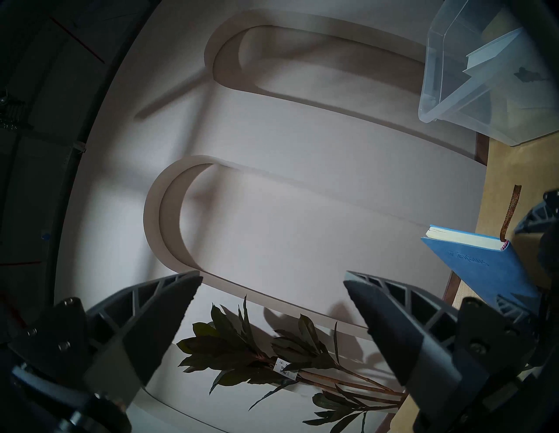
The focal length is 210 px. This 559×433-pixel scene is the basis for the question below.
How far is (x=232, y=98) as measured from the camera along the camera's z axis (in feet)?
4.532

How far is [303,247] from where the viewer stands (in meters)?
1.452

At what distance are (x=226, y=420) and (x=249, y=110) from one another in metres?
2.372

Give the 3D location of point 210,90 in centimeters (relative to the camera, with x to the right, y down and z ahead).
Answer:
(-45.5, -87.5, 140.5)

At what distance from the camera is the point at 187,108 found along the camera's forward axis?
1.417 meters

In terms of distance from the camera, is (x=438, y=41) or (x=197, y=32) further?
(x=197, y=32)

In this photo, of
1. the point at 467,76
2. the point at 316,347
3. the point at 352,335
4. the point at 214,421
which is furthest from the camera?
the point at 214,421

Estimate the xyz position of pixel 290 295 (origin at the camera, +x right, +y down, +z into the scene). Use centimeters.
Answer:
(10.1, 55.9, 144.8)

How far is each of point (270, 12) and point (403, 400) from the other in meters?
2.804

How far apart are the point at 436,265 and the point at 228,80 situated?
2078 mm

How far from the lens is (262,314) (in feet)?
4.142

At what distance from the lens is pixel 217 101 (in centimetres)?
139.2

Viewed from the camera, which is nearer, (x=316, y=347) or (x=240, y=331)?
(x=316, y=347)

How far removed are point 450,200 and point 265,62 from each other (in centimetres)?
167.6

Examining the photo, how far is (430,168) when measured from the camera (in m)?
1.228

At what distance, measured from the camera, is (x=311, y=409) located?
135.6cm

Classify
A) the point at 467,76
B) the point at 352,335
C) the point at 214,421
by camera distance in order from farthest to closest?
the point at 214,421
the point at 352,335
the point at 467,76

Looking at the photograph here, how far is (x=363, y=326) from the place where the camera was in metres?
1.381

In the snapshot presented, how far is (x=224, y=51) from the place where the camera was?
5.336ft

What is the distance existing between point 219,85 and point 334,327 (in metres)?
1.721

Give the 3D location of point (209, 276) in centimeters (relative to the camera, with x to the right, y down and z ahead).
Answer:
(-46.2, 42.9, 146.1)

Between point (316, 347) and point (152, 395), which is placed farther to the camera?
point (152, 395)

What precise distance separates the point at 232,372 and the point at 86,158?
6.236 ft
